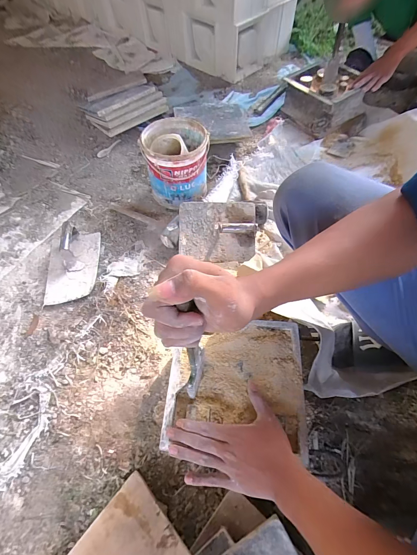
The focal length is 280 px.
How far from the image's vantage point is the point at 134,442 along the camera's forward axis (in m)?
0.551

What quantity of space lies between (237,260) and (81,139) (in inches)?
31.12

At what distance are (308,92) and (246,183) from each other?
0.457 meters

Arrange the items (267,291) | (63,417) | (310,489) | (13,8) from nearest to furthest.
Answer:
(267,291) < (310,489) < (63,417) < (13,8)

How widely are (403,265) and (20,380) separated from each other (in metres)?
0.746

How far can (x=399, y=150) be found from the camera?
37.33 inches

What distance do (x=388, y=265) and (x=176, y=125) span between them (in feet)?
2.315

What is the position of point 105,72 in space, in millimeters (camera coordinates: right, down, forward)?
(-473, -945, 1278)

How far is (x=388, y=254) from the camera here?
302 millimetres

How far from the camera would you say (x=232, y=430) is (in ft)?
1.356

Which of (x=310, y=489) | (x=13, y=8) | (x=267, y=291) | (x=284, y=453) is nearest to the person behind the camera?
(x=267, y=291)

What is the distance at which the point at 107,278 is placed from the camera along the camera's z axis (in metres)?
0.709

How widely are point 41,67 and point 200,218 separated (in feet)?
4.173

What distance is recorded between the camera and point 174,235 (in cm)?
75.5

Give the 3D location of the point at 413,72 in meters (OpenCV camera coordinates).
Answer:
(0.881, -0.881, 1.194)

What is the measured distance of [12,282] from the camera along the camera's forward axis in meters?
0.760

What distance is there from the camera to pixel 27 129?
1107 mm

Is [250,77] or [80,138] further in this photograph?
[250,77]

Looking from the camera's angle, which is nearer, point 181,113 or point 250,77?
point 181,113

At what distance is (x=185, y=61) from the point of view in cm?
123.4

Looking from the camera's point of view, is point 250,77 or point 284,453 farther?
point 250,77

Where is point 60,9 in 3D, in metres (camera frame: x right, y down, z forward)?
(-0.811, -1.474, 1.527)

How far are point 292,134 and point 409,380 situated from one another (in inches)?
35.11
